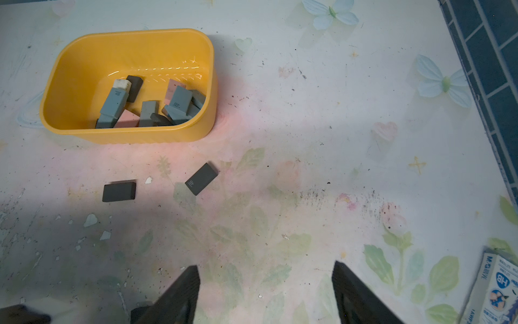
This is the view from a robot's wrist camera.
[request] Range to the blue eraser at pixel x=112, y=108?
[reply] That's 0.293 meters.
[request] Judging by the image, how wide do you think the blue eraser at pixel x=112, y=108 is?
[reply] Something like 0.030 meters.
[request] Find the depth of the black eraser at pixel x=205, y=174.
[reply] About 0.283 meters from the camera.
